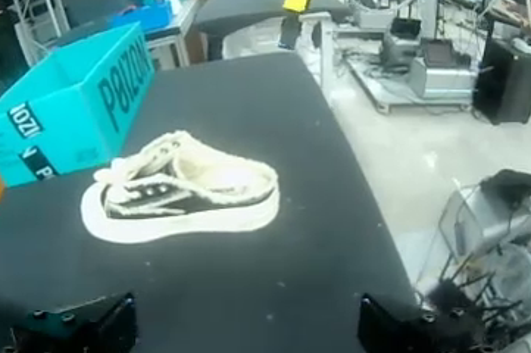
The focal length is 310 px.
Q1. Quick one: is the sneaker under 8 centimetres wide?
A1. No

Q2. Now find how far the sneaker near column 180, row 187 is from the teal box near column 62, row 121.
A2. Straight line: 28.7 centimetres.

